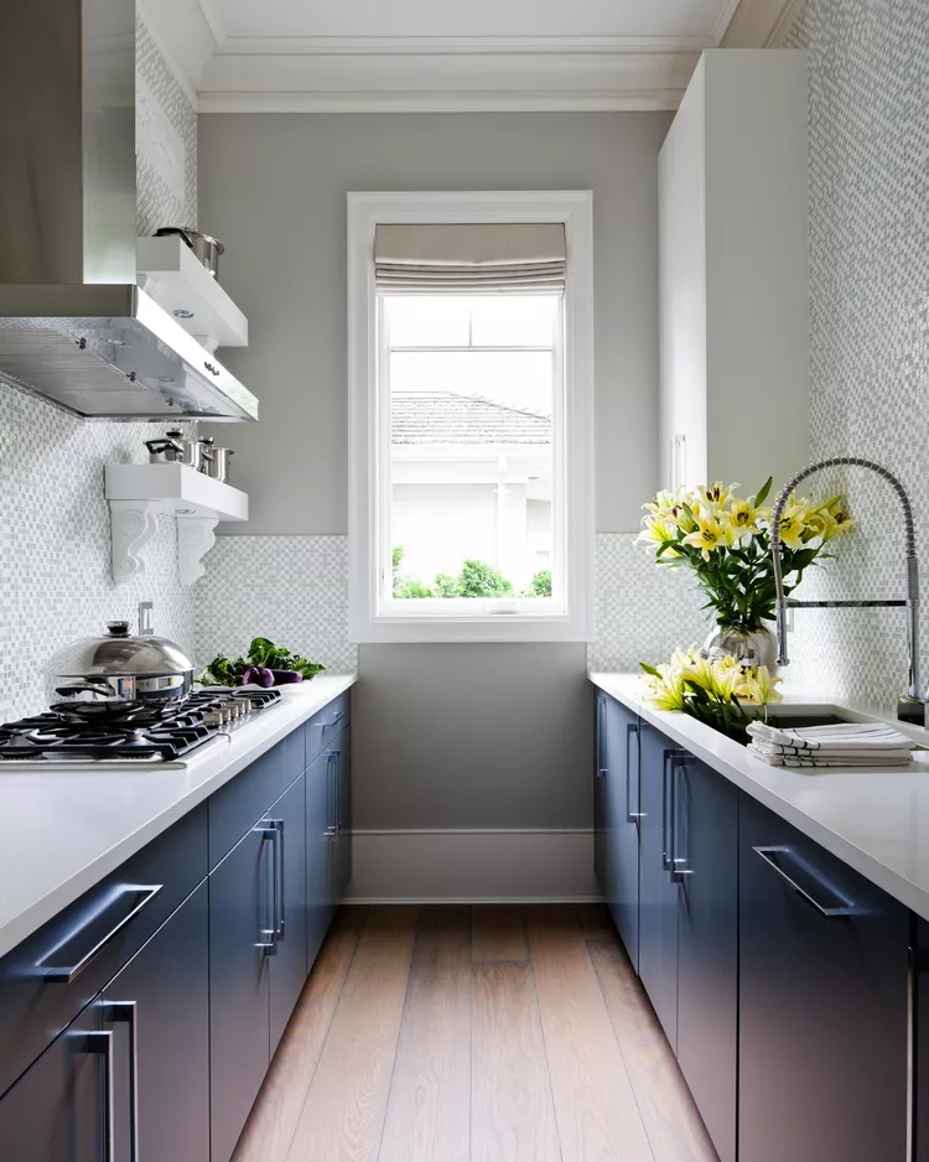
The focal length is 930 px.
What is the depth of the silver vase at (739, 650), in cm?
253.3
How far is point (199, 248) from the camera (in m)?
2.85
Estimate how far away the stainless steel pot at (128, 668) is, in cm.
180.1
